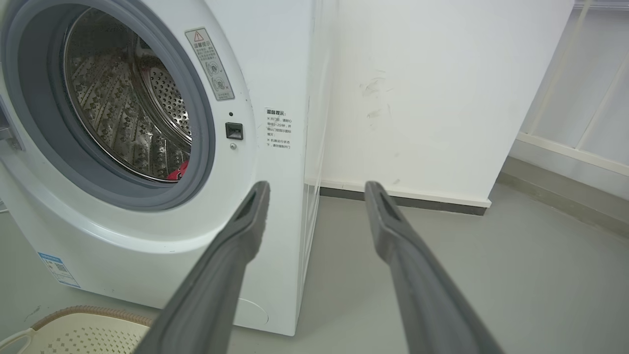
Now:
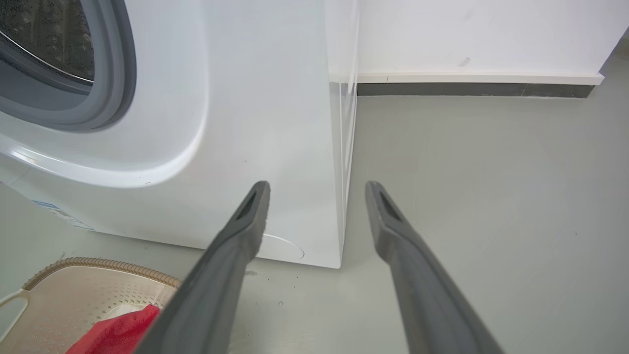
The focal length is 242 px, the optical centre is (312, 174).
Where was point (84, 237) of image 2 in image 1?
[63, 293]
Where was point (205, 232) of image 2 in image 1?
hidden
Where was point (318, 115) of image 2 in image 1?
[294, 225]
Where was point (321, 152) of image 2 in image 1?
[293, 243]
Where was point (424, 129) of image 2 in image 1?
[367, 228]
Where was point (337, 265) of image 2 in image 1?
[292, 333]
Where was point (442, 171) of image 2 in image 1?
[378, 262]
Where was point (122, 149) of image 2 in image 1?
[160, 226]
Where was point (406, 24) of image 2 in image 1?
[356, 154]
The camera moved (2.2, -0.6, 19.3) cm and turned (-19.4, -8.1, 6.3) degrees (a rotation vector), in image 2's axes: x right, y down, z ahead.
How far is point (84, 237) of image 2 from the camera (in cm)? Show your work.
Match in image 1: (63, 293)
Lens distortion: too large to triangulate
Depth ~ 55.6 cm
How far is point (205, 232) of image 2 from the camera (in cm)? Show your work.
Match in image 1: hidden, so can't triangulate
Depth ~ 39.5 cm
